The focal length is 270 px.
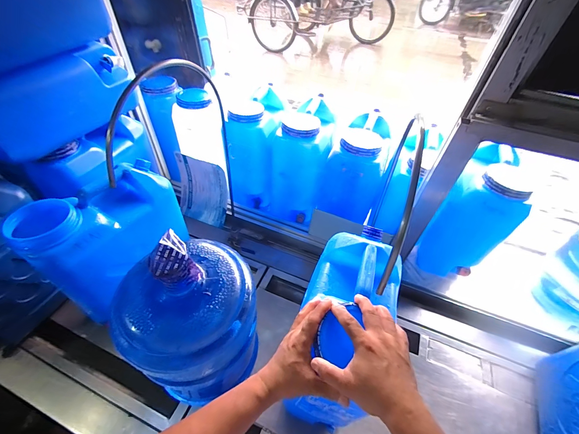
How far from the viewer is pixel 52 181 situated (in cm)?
70.6

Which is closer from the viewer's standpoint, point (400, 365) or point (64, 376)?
point (400, 365)

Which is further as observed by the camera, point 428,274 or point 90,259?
point 428,274

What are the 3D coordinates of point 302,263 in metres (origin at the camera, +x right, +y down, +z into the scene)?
(0.050, 0.173, 1.021)

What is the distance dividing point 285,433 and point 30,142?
3.039 feet

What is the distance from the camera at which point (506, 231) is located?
76.4 cm

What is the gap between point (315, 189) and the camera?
38.52 inches

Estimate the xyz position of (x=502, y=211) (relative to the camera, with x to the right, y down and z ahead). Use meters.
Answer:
(0.576, -0.014, 0.736)

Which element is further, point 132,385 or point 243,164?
point 243,164

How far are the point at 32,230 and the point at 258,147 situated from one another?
0.652 m

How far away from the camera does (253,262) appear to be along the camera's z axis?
3.287ft

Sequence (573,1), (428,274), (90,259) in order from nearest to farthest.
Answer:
1. (573,1)
2. (90,259)
3. (428,274)

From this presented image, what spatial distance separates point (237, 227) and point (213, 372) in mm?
624

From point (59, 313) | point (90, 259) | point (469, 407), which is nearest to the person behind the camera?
point (90, 259)

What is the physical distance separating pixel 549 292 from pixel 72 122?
1.603m

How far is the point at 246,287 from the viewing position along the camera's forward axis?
1.707ft

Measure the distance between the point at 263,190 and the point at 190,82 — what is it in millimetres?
608

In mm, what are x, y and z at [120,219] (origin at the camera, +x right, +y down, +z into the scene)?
(-390, 7, 630)

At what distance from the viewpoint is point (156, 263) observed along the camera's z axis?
1.300 feet

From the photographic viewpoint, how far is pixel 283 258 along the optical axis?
1.026m

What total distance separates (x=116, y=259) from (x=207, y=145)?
0.586m

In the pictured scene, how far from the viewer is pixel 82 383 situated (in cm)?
73.5

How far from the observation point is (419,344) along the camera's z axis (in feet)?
2.744
